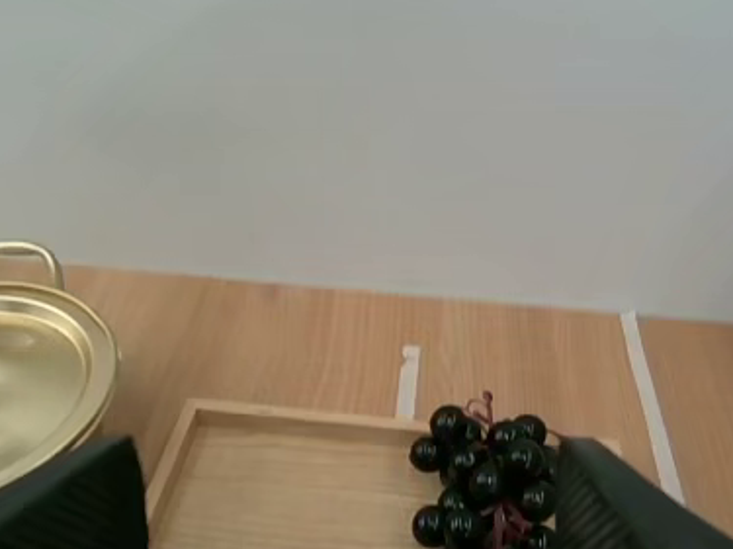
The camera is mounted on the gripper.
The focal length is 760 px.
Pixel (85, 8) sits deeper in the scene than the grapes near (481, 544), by 11.0 cm.
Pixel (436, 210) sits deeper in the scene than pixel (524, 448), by 15.5 cm.
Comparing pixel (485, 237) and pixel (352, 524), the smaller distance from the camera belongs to pixel (352, 524).
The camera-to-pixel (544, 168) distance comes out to 50.5 cm.
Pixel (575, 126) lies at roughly 48.3 cm from the camera.
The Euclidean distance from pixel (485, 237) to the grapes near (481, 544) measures 24.0 cm.
